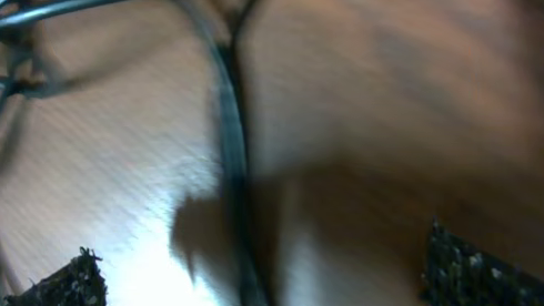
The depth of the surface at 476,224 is 10 cm.
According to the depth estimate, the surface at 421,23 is 10 cm from the camera.
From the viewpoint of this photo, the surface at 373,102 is 10 cm away.
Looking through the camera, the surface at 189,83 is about 11 cm away.
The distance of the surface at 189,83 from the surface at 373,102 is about 6 cm.
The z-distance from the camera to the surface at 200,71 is 11 cm.
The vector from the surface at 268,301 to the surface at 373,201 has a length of 4 cm.
